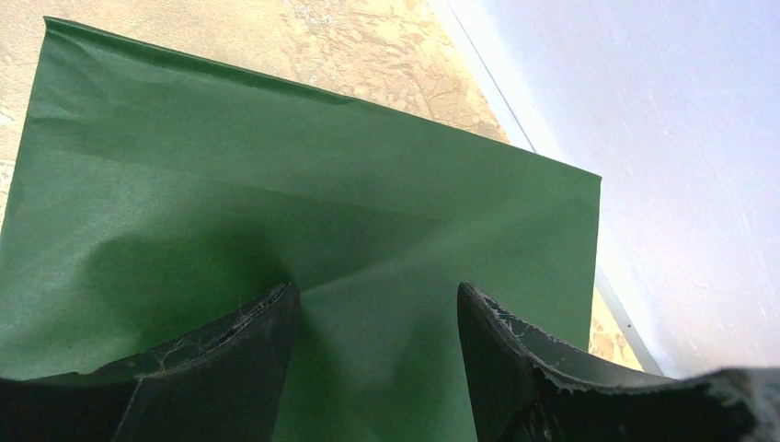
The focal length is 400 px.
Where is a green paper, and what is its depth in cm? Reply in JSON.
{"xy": [218, 181], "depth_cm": 15.5}
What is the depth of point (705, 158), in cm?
22.9
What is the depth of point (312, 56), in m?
0.23
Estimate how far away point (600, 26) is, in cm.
22.1
